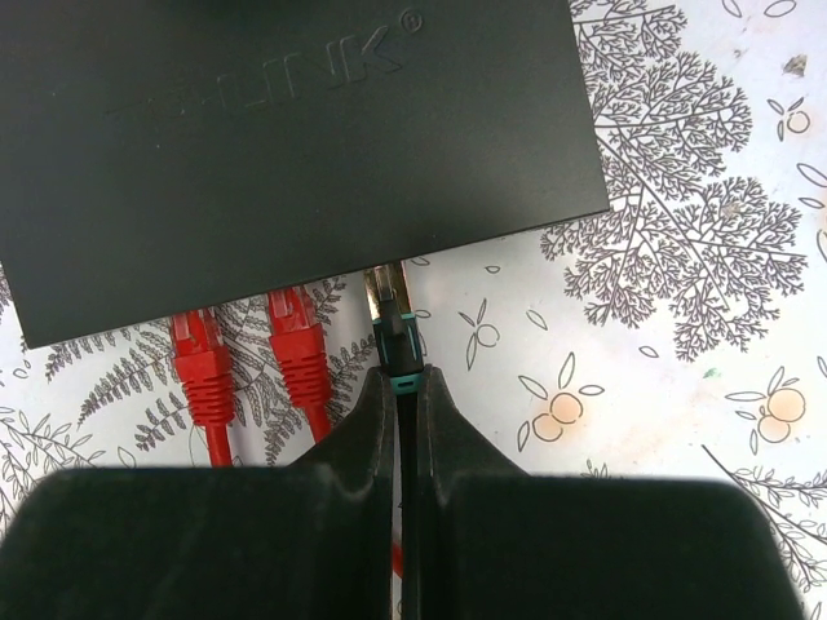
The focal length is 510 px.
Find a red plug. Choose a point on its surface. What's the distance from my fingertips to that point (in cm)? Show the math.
Where the fingertips would meet: at (409, 381), depth ≈ 14.9 cm
Red plug: at (202, 354), depth ≈ 14.5 cm
Ahead = object depth - fingertip depth = 14.5 - 14.9 = -0.4 cm
Right of the fingertips ≈ -5.9 cm
Down from the fingertips ≈ -0.8 cm
Straight-line distance = sqrt(ahead^2 + right^2 + down^2) = sqrt((-0.4)^2 + (-5.9)^2 + (-0.8)^2) = 6.0 cm
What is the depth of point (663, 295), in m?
0.142
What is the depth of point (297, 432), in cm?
16.0
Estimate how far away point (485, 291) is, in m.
0.148
